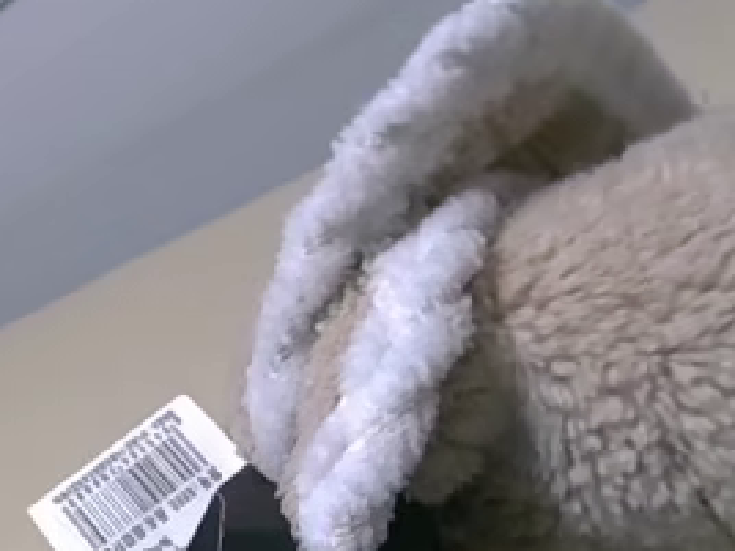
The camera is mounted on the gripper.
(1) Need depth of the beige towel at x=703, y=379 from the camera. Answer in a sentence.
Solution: The depth is 0.115 m.
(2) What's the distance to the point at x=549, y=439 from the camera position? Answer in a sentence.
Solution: The depth is 0.117 m.
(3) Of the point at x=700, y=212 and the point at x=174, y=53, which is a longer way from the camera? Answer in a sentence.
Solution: I'd go with the point at x=174, y=53.
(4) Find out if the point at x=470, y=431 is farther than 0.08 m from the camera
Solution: Yes.
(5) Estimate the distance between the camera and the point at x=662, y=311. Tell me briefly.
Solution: Approximately 0.118 m.
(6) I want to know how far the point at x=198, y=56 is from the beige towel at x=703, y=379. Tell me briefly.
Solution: Estimated: 1.102 m.
